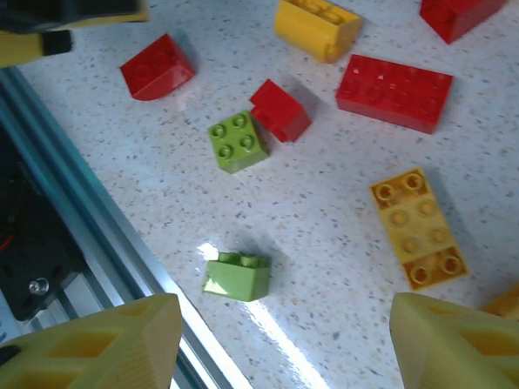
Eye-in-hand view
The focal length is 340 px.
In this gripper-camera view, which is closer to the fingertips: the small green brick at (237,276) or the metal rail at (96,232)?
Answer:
The small green brick
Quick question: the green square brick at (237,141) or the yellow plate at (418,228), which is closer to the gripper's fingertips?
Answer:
The yellow plate
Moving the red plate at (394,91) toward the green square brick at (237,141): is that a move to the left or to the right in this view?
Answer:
Left
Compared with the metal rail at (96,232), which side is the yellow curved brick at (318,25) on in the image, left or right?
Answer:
Right
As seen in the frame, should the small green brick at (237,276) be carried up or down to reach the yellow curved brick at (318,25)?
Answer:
Up
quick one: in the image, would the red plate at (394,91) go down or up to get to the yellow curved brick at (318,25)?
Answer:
Up
